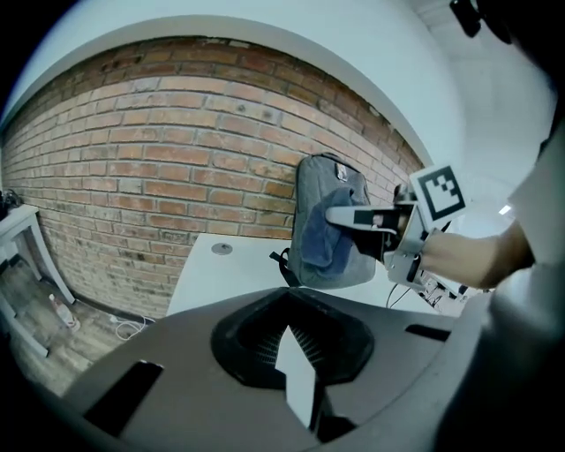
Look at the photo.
<question>ok so the spot at pixel (x=267, y=181) and the cloth located at (x=334, y=232), which one is further away from the camera in this shot
Answer in a sentence.</question>
<answer>The spot at pixel (x=267, y=181) is farther.</answer>
<question>What's the spatial distance between the spot at pixel (x=331, y=317) and the cloth located at (x=334, y=232)? Answer in a sentence.</question>
<answer>That's roughly 0.155 meters.</answer>
<question>how far away is the spot at pixel (x=194, y=282) from the camera in this shot
Tell me briefly.</question>
<answer>Looks like 0.255 meters.</answer>
<question>Camera-to-spot at pixel (x=331, y=317) range? Tell me briefly.</question>
<answer>Looks like 0.062 meters.</answer>
<question>What's the camera depth reading for the spot at pixel (x=324, y=214)? Tell me briefly.</question>
<answer>Somewhere near 0.213 meters.</answer>
<question>Which is farther away in this picture, the spot at pixel (x=368, y=311) or the spot at pixel (x=240, y=163)? Answer in a sentence.</question>
<answer>The farther one is the spot at pixel (x=240, y=163).</answer>
<question>In this picture, how far from the camera is the spot at pixel (x=275, y=164)? Tell me briefly.</question>
<answer>About 0.431 meters from the camera.</answer>
